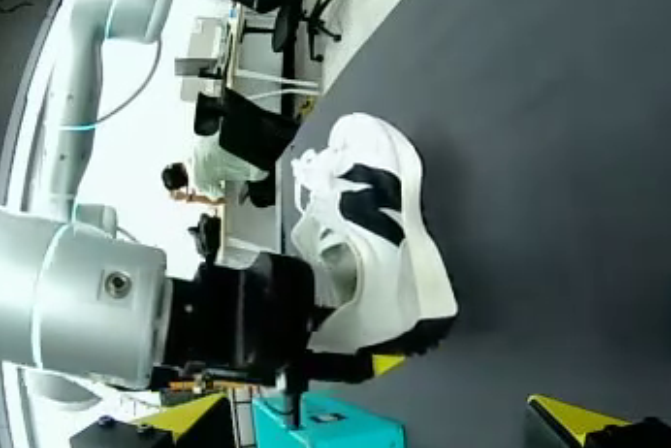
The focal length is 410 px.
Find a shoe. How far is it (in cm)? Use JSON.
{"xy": [369, 249], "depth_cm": 34.3}
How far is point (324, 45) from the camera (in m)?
3.141
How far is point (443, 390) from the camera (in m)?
0.508
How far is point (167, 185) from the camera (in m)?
2.488
